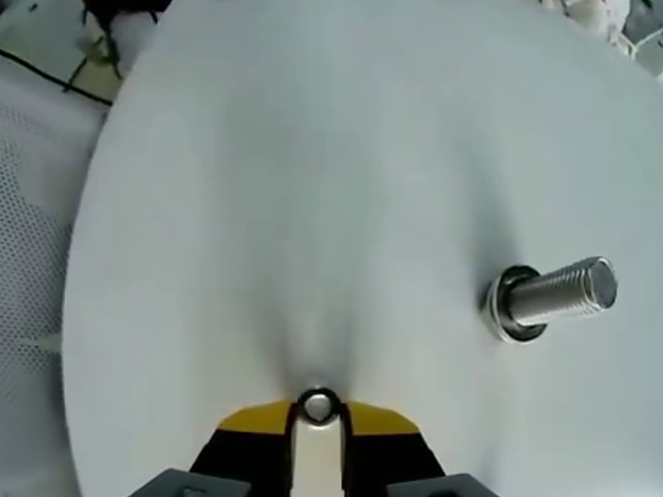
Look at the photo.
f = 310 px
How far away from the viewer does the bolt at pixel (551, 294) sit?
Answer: 0.089 m.
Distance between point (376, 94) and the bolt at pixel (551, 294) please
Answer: 0.145 m.
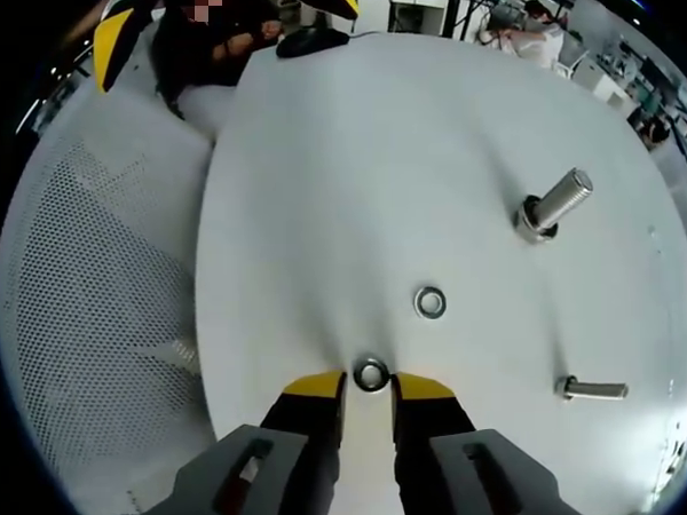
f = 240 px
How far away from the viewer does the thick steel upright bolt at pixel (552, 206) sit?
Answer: 0.108 m.
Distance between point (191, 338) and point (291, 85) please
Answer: 0.267 m.
